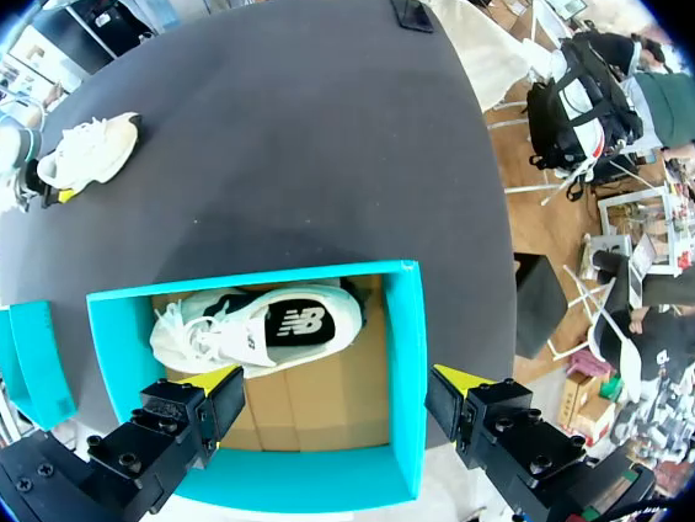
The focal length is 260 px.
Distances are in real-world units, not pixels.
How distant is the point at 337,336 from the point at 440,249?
21.3 centimetres

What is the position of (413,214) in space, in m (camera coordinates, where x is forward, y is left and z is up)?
(0.363, -0.096, 0.067)

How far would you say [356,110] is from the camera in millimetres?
361

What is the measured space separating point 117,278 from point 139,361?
0.540 ft

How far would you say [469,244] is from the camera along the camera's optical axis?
369mm

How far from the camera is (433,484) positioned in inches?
42.68

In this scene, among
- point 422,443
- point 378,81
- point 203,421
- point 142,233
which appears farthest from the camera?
point 378,81

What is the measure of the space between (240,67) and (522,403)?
0.553m

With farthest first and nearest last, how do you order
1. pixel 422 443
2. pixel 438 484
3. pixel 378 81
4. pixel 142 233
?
pixel 438 484, pixel 378 81, pixel 142 233, pixel 422 443

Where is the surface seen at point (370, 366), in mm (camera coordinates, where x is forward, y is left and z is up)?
(349, -34, -149)

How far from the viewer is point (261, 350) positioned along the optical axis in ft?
0.738

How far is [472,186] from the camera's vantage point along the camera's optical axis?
37.3 cm

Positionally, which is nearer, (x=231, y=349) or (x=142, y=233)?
(x=231, y=349)

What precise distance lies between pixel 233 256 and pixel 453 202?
334 mm

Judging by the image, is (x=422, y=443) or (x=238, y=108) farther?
(x=238, y=108)

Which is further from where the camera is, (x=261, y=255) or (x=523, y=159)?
(x=523, y=159)

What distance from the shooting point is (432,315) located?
1.186ft

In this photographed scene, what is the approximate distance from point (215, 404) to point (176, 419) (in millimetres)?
21

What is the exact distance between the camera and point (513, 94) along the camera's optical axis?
1.198 m

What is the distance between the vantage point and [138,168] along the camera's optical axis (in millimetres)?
330

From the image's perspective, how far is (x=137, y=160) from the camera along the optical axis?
0.329 m

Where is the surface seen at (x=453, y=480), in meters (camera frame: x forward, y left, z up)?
(1.063, -0.668, -1.324)

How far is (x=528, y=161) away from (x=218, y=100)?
1622mm
